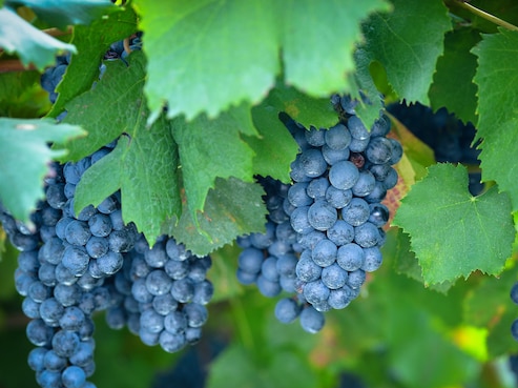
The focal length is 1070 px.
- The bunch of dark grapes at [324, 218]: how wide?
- It's about 71 millimetres across.
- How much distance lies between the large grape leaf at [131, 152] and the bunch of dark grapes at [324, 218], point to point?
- Somewhere around 106 millimetres.
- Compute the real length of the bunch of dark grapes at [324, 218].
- Around 121 millimetres, longest side.
